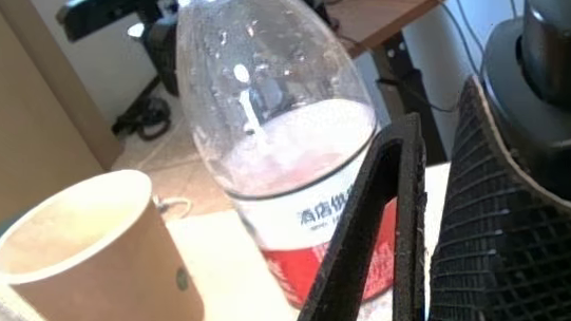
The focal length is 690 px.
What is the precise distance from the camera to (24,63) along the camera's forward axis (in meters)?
2.628

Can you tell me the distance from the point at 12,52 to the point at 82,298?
8.029 feet

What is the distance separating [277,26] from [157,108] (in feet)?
10.216

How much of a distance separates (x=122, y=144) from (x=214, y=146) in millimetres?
3007

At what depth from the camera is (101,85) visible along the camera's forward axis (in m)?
3.122

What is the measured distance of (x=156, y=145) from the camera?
3.015 meters

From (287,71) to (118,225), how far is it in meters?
0.168

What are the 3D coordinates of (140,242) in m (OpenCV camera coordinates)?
(-0.065, 0.038, 0.336)

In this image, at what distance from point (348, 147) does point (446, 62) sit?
1.493 meters

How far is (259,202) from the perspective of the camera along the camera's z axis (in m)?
0.247

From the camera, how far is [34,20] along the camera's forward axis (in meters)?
2.715

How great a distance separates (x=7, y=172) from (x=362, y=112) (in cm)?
235.8

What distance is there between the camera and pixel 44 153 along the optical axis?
2610 millimetres

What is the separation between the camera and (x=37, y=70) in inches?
105.73

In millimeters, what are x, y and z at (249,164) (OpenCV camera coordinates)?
(-11, 1, 241)

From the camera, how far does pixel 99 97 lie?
3.094 m

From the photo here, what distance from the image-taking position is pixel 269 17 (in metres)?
0.231

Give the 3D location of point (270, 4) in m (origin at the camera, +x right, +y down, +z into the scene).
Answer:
(-0.004, -0.051, 0.231)
